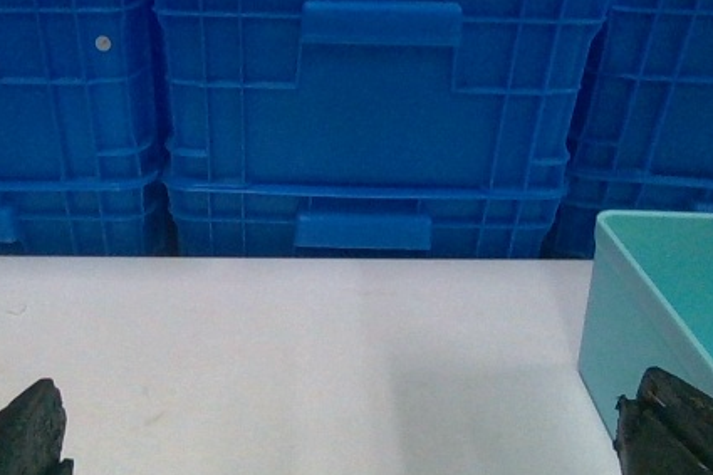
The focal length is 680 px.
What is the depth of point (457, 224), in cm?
53.6
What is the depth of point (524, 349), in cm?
44.0
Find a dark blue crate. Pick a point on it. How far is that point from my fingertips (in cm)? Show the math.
Where the fingertips would meet: at (349, 403), depth ≈ 10.0 cm
Dark blue crate: at (421, 64), depth ≈ 47.2 cm
Forward = object depth - fingertip depth = 47.2 - 10.0 = 37.2 cm
Right of the fingertips ≈ 8.2 cm
Down from the fingertips ≈ -15.2 cm
Total distance = √(forward² + right² + down²) = √(37.2² + 8.2² + (-15.2)²) = 41.0 cm
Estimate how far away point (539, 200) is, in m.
0.526
